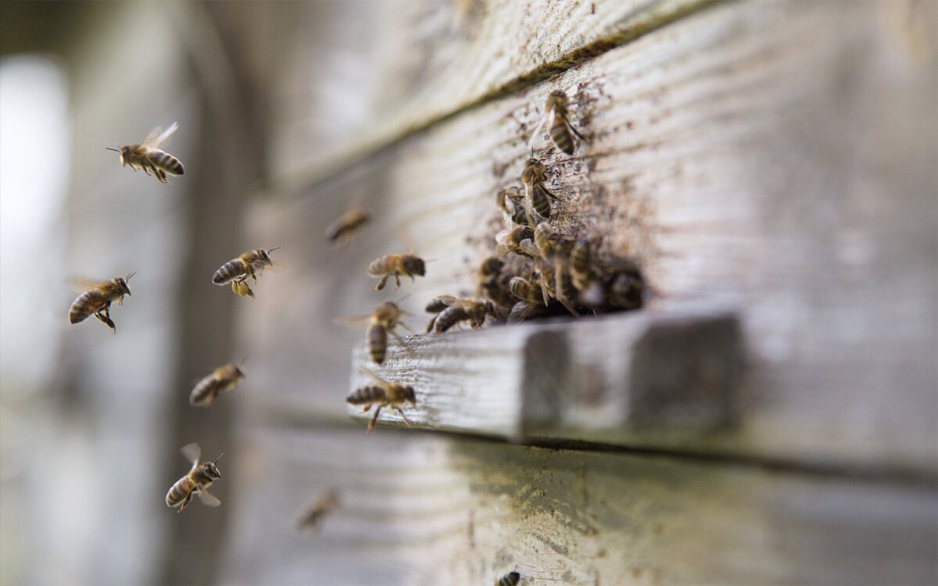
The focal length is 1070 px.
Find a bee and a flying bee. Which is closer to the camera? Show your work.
Bee: at (152, 155), depth ≈ 24.8 cm
Flying bee: at (380, 328), depth ≈ 16.9 cm
Depths: 16.9 < 24.8
Closer to the camera: flying bee
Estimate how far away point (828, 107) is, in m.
0.126
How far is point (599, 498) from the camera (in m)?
0.150
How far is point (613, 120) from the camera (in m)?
0.152
